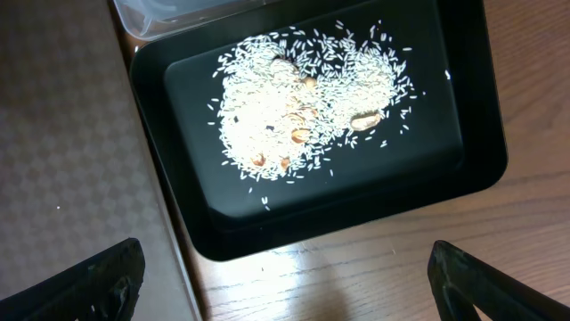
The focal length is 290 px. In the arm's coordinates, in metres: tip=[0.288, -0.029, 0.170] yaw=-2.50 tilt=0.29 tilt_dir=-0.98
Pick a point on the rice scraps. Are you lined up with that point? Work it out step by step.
Rice scraps: at (303, 106)
Where the gripper would land: (280, 170)
Offset right in the image: about 0.020 m
Offset up in the image: about 0.059 m
Image right, in the arm's axes = (cos(yaw), sin(yaw)) = (cos(-2.50), sin(-2.50)) = (-0.801, -0.598)
Image up, in the arm's axes = (-sin(yaw), cos(yaw)) = (0.598, -0.801)
Move = offset right * image right + offset up * image up = 0.020 * (-0.801, -0.598) + 0.059 * (0.598, -0.801) = (0.019, -0.059) m
New position = tip + move = (0.288, -0.029) + (0.019, -0.059) = (0.307, -0.088) m
Length of the move = sqrt(0.019^2 + (-0.059)^2) = 0.062 m
Lined up (within 0.02 m)? 0.062 >= 0.02, so no
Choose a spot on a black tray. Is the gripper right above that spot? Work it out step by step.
Black tray: at (482, 134)
Where the gripper would land: (280, 170)
Offset right in the image: about 0.174 m
Offset up in the image: about 0.036 m
Image right, in the arm's axes = (cos(yaw), sin(yaw)) = (cos(-2.50), sin(-2.50)) = (-0.801, -0.598)
Image up, in the arm's axes = (-sin(yaw), cos(yaw)) = (0.598, -0.801)
Move = offset right * image right + offset up * image up = 0.174 * (-0.801, -0.598) + 0.036 * (0.598, -0.801) = (-0.118, -0.133) m
New position = tip + move = (0.288, -0.029) + (-0.118, -0.133) = (0.170, -0.162) m
Length of the move = sqrt((-0.118)^2 + (-0.133)^2) = 0.178 m
Lined up (within 0.02 m)? 0.178 >= 0.02, so no
